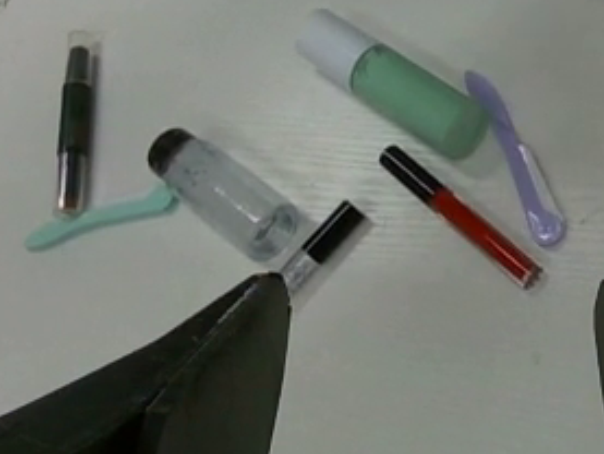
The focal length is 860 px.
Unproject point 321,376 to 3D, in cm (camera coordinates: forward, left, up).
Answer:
(43.2, -1.1, -7.3)

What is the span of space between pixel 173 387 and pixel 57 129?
1.612 feet

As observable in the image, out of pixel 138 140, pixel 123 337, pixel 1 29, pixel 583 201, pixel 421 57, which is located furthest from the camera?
pixel 1 29

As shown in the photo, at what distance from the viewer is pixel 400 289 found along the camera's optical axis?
1.397 ft

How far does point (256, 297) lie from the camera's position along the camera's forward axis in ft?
0.443

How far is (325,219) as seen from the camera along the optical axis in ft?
1.466

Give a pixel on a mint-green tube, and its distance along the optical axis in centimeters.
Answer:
(402, 88), 42.4 centimeters

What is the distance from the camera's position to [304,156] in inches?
18.68

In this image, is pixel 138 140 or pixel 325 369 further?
pixel 138 140

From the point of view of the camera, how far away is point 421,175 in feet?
1.397

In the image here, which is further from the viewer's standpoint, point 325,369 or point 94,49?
point 94,49

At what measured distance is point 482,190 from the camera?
0.420 m

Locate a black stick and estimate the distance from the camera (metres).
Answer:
(75, 121), 0.544 metres

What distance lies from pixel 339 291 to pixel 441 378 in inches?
2.80

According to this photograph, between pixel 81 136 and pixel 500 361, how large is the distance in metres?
0.293

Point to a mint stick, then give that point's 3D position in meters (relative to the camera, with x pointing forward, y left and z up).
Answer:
[97, 223], at (0.525, 0.117, 0.003)

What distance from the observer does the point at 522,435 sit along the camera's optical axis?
378mm

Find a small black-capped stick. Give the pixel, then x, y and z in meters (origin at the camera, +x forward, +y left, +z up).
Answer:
[319, 245], at (0.441, -0.010, -0.009)

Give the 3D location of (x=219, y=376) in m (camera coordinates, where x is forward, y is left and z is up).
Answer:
(0.113, 0.010, -0.019)

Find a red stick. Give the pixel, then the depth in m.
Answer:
[463,217], 0.409 m

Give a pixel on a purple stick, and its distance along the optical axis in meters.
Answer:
[517, 158], 0.414 meters

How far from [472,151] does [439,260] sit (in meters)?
0.057

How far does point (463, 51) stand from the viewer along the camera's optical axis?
0.447m
